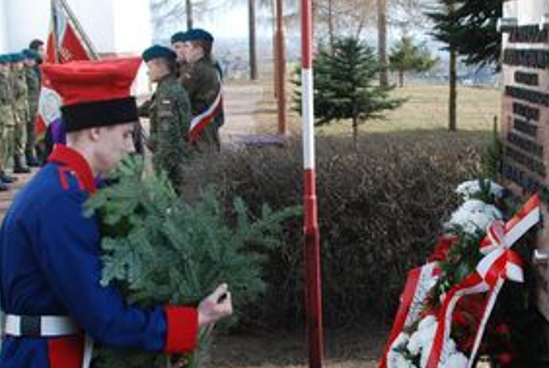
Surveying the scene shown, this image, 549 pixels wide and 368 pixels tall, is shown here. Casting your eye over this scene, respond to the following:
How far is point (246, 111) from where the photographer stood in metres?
24.9

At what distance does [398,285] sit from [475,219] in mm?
3079

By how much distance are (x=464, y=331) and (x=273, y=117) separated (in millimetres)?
18397

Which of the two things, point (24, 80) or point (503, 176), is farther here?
point (24, 80)

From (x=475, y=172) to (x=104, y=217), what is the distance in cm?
414

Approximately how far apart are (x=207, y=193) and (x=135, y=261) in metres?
0.41

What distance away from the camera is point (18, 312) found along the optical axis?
3.28 meters

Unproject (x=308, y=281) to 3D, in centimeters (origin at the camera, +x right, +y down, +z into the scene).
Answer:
(21, 59, 599)

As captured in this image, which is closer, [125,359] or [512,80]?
[125,359]

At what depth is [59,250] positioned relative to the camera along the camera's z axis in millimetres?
3120

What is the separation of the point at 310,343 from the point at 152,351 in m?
3.04

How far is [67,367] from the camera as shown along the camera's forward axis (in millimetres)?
3282

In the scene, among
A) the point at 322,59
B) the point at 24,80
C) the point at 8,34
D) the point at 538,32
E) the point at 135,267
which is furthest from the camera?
the point at 8,34

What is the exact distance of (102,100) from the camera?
3263mm

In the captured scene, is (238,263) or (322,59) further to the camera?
(322,59)

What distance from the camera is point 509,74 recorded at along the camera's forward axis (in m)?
4.34

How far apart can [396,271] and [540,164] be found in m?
3.40

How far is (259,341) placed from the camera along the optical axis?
7132 mm

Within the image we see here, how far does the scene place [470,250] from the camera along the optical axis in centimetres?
401

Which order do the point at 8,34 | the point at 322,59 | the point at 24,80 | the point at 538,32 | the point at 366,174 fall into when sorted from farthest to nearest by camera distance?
the point at 8,34, the point at 24,80, the point at 322,59, the point at 366,174, the point at 538,32

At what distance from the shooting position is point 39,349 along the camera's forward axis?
3.27 metres

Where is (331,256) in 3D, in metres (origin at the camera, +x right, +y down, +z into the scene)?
(0.41, 0.51, 7.06)

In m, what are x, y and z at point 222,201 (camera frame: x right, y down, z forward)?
(-0.35, 0.12, 6.93)
